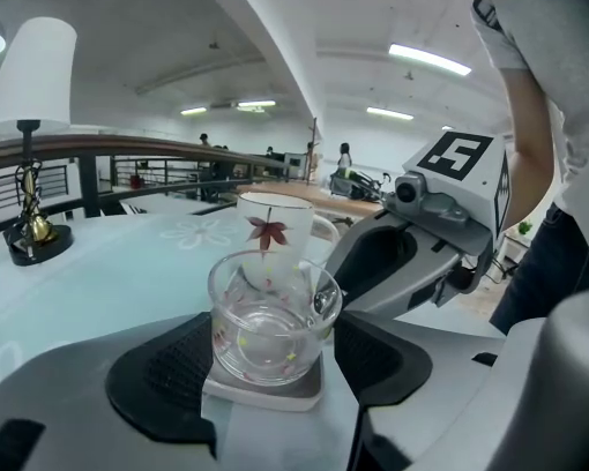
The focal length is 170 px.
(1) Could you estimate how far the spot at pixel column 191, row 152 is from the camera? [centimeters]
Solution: Roughly 77.7 cm
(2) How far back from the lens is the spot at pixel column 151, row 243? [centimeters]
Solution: Roughly 24.2 cm
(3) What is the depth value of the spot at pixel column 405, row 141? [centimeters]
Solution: Roughly 475.9 cm
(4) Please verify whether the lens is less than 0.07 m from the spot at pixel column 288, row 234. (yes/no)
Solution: No
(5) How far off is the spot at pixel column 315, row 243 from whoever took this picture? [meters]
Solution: Roughly 0.385 m
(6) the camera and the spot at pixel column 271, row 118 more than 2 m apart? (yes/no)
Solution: Yes
